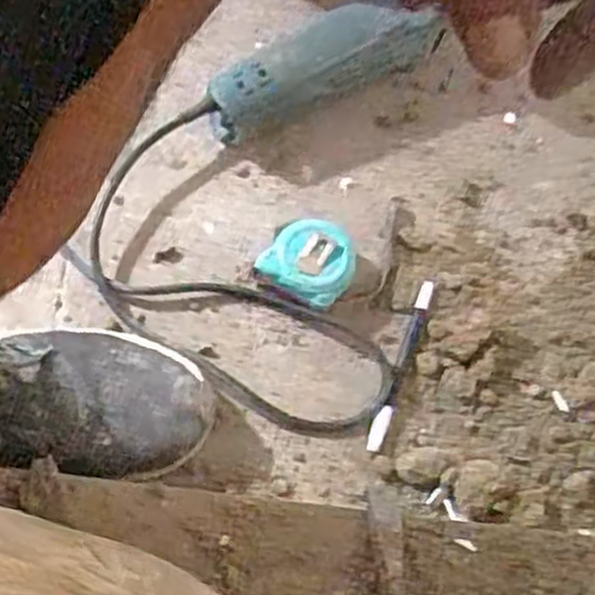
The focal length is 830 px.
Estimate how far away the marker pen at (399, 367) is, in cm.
64.3
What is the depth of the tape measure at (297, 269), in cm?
64.5
